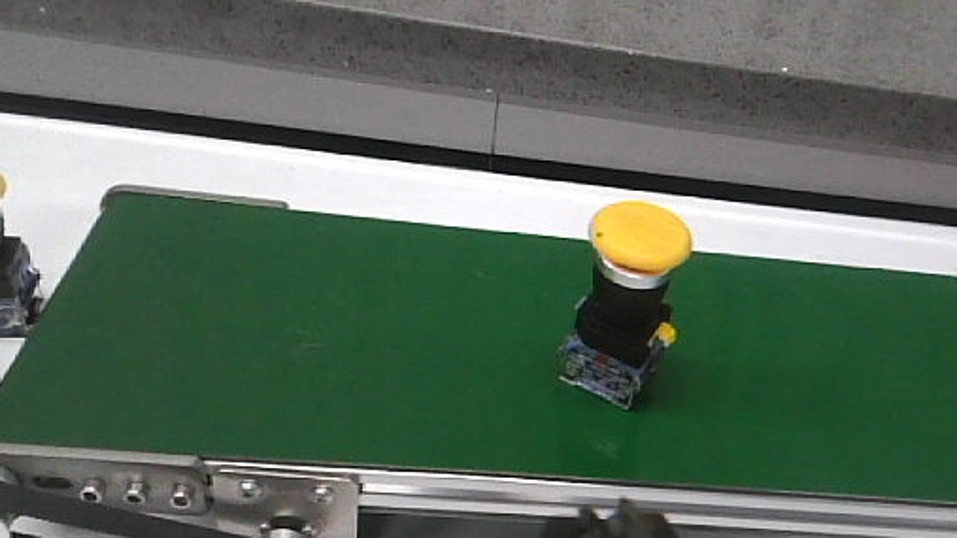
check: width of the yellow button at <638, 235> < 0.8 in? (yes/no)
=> no
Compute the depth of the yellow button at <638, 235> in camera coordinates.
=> Maybe 0.326 m.
